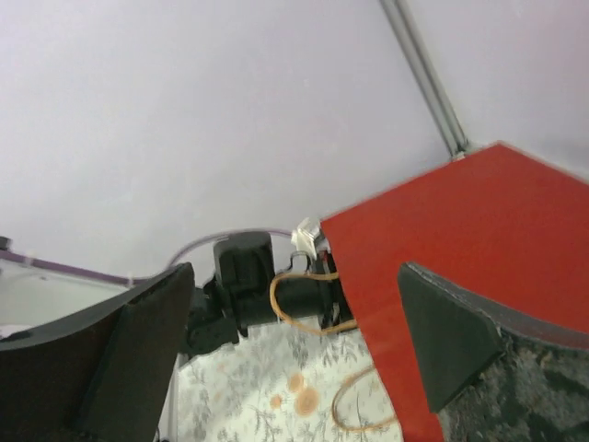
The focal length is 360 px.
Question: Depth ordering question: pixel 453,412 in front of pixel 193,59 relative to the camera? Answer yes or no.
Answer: Yes

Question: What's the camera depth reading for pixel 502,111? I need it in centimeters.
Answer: Approx. 57.1 centimeters

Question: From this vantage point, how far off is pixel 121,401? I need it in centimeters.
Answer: Approx. 8.9 centimeters

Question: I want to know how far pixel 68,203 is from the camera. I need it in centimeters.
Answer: Approx. 59.9 centimeters

